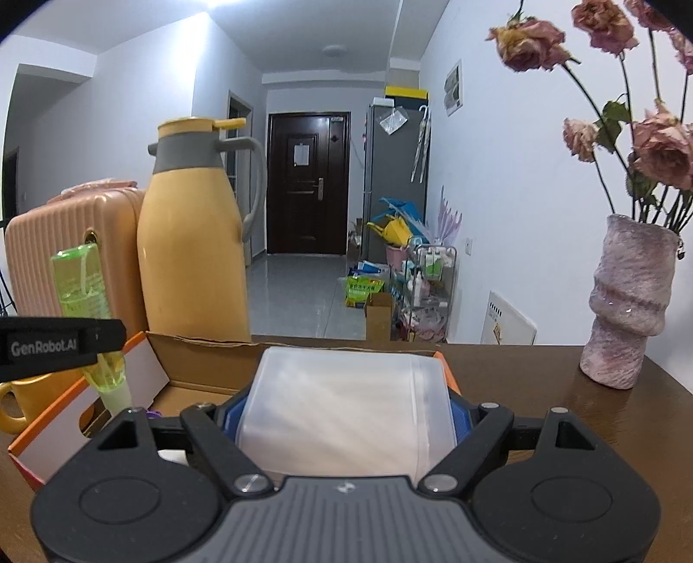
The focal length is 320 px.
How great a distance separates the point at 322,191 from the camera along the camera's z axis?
4.188 meters

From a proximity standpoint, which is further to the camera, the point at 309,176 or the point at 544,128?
the point at 309,176

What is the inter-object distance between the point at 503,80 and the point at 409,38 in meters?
1.967

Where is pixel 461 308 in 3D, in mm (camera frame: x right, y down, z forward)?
(644, -27, 1756)

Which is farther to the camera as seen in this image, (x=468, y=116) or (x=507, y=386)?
(x=468, y=116)

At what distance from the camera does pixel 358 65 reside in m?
3.248

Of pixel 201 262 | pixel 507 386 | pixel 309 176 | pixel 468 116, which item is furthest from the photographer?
pixel 309 176

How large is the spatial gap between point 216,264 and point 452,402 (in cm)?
31.0

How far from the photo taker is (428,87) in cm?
239.0

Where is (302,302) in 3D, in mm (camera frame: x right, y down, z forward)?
(-405, -94, 2911)

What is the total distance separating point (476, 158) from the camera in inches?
57.80

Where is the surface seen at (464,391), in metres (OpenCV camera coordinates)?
(0.140, 0.094, 0.362)

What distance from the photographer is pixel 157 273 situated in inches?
12.72

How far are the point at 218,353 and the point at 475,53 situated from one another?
6.284 ft

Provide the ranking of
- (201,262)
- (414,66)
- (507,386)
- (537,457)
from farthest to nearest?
(414,66) > (507,386) > (201,262) > (537,457)

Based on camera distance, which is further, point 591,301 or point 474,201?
point 474,201

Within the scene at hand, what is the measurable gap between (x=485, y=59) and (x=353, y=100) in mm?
3121

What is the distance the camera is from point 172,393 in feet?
1.063

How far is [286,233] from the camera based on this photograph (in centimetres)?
441.6

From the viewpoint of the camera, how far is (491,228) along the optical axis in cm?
135.0

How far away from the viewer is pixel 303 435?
102 mm

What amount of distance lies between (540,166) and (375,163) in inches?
76.93

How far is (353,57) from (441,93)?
185.3 cm
